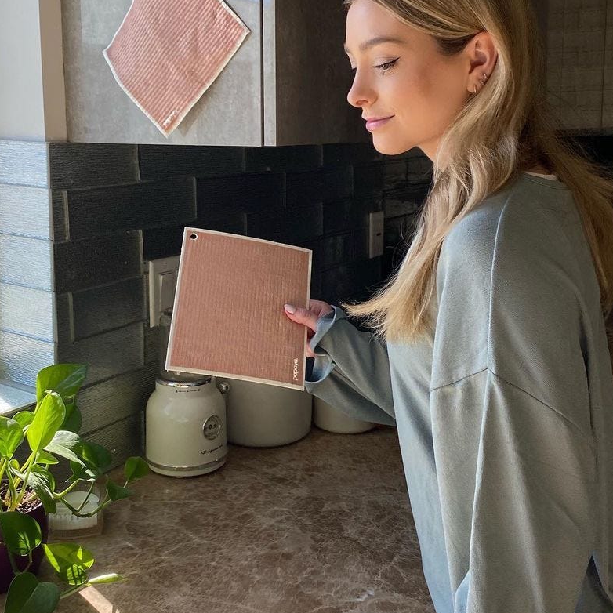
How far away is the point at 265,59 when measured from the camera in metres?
1.11

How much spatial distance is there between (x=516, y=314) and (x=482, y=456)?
0.45 ft

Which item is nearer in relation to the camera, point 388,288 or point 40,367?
point 388,288

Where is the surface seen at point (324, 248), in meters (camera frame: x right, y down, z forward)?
(0.04, -0.13, 2.00)

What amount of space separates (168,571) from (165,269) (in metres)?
0.56

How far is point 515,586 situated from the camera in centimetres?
84

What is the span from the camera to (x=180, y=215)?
159 cm

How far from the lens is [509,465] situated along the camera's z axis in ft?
2.74

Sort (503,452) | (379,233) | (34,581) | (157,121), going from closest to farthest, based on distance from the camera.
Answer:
(503,452) < (34,581) < (157,121) < (379,233)

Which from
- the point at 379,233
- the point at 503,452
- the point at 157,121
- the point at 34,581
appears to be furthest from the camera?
the point at 379,233

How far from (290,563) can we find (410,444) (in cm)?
31

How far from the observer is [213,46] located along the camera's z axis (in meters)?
1.15

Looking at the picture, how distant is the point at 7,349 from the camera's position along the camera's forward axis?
1.45 m

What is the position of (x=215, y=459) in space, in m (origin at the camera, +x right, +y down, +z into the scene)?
(-0.16, 0.27, 1.53)

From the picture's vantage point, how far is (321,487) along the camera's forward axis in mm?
1495

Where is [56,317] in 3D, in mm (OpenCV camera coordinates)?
(-395, 18, 1376)

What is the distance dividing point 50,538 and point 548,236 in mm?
842

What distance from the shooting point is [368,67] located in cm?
101

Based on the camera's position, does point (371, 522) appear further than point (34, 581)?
Yes

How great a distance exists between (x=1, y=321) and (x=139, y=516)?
0.40 metres

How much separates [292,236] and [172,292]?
39cm

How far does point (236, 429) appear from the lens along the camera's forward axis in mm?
1650
